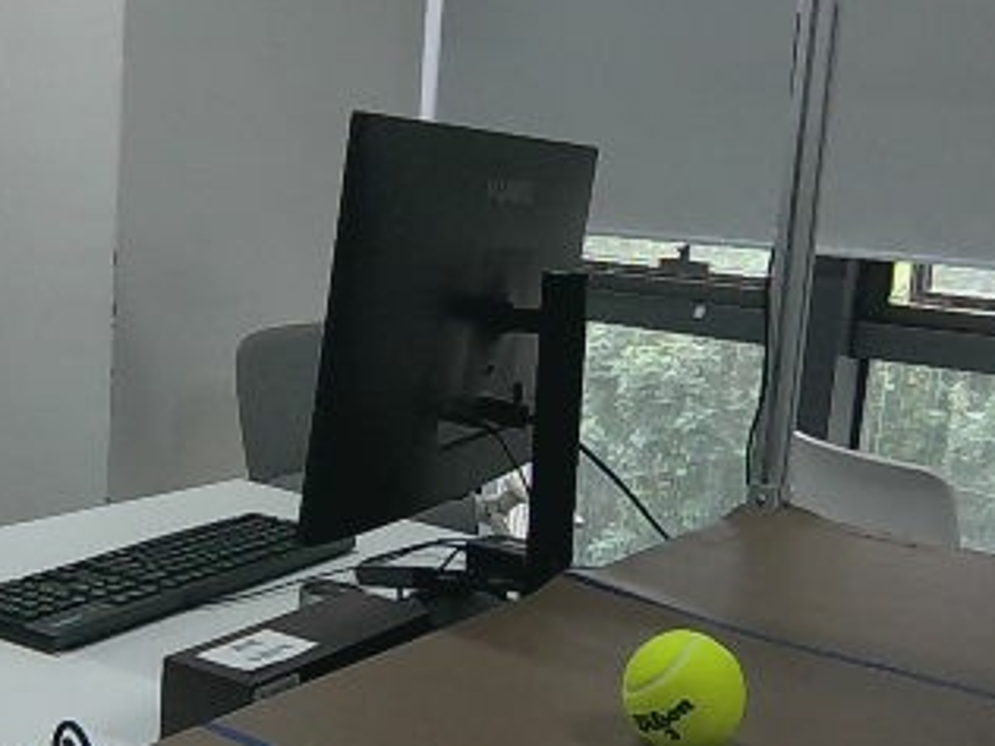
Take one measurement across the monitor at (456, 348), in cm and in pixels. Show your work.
Actual size ≈ 31.2 cm
Edges: (438, 502), (482, 130)
Size in pixels = sqrt((482 - 438)^2 + (502 - 130)^2) = 375 px
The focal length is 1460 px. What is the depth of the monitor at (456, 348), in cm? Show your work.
Distance from the camera = focal length * actual size / size in pixels = 1460 * 31.2 / 375 = 121.5 cm
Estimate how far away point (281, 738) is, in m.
0.80
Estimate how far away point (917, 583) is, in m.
1.21
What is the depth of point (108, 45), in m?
2.31
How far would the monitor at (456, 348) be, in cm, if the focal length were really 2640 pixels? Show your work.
Distance from the camera = focal length * actual size / size in pixels = 2640 * 31.2 / 375 = 219.6 cm
